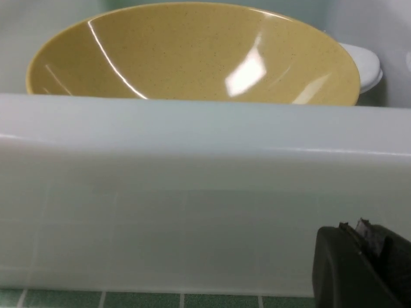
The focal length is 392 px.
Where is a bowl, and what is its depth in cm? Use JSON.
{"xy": [190, 51], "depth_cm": 35.3}
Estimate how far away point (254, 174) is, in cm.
13.2
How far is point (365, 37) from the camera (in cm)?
47.2
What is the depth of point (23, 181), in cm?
14.9
